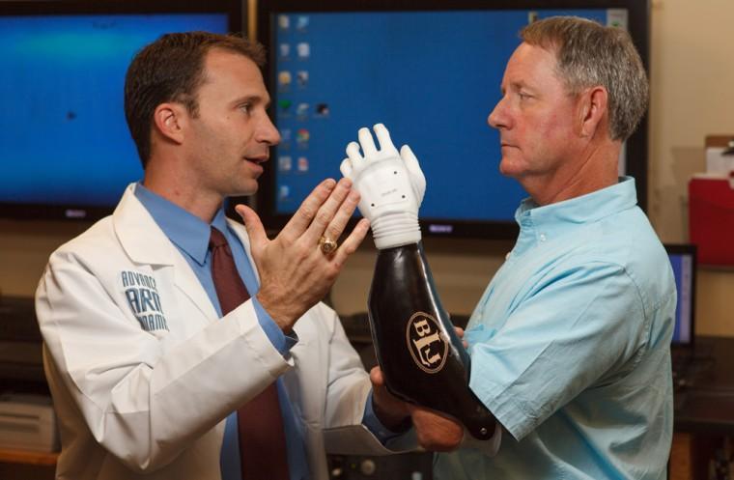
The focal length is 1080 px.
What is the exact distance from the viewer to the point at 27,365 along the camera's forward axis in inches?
105

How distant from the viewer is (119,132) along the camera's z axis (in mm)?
3027

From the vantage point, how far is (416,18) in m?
2.79

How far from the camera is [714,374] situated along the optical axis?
250cm

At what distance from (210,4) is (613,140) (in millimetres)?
1623

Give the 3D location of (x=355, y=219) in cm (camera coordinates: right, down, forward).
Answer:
(-3, -5, 286)

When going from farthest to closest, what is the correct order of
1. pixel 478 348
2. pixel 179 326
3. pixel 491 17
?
1. pixel 491 17
2. pixel 179 326
3. pixel 478 348

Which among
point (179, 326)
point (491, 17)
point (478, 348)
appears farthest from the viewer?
point (491, 17)

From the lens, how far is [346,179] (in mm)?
1435

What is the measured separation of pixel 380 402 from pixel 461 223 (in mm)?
1150

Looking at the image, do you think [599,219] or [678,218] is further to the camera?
[678,218]

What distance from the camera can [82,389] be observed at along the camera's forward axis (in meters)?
1.53

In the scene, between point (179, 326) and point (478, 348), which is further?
point (179, 326)

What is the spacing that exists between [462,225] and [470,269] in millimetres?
180

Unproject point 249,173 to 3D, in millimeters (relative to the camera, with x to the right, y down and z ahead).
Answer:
(-204, -116, 1887)

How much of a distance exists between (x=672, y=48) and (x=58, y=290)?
67.3 inches

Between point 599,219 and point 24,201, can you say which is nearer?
point 599,219

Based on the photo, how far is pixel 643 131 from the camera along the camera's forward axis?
2.63m

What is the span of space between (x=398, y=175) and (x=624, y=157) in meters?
1.39

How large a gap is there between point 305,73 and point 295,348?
1.20m

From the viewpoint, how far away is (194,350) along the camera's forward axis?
1.48 metres

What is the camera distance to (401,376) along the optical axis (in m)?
1.39

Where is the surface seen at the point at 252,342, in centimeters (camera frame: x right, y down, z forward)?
(-15, 14, 144)
